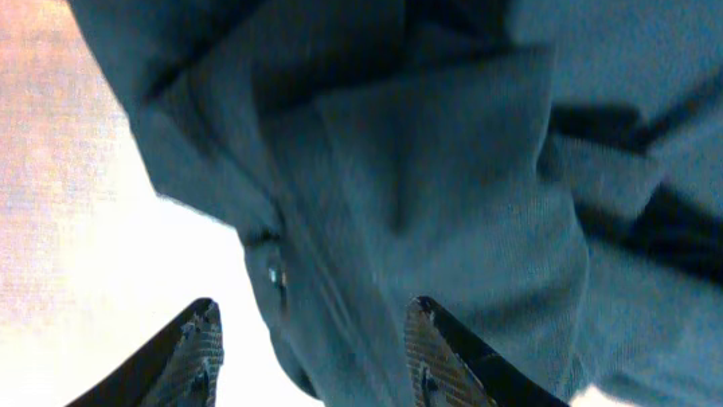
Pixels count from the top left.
[request] Check whether the end effector's approach axis comes within 2.1 centimeters of the fabric at 406,89. Yes or no?
[reply] No.
[request] Forward distance along the gripper's pointing direction, fingertips to the fabric at 406,89?
[reply] It's 3.7 centimeters.
